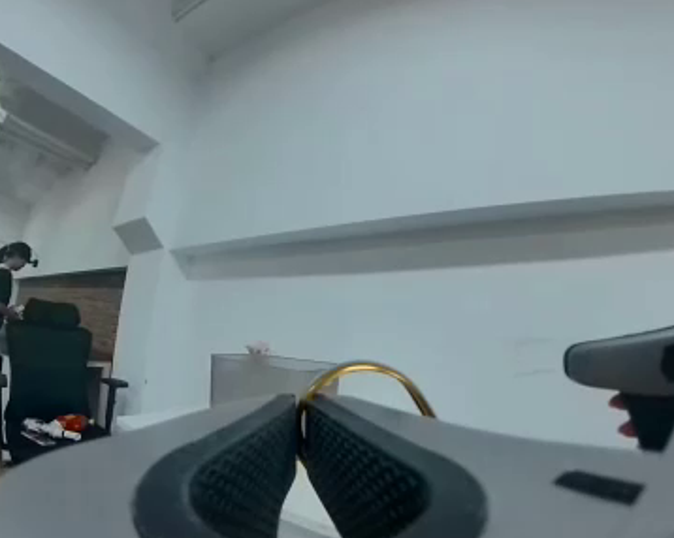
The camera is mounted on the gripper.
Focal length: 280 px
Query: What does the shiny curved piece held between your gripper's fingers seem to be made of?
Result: Gold-coloured metal
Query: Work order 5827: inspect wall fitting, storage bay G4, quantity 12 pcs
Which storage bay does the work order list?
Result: G4
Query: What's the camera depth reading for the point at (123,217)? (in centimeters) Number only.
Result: 140.1
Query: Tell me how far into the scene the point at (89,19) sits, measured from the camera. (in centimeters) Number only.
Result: 87.3
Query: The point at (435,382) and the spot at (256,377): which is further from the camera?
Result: point at (435,382)
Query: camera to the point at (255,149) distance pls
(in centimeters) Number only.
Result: 131.9
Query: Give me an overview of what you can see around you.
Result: I'm in a room with tall, plain white walls, and my two dark textured fingers are closed around a curved gold-coloured piece. On the left there is a dark office chair with some items on its seat, and a person in a dark cap stands behind it. Part of another dark and grey device, with fingertips beside it, shows at the right edge.
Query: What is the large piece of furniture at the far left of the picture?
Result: An office chair
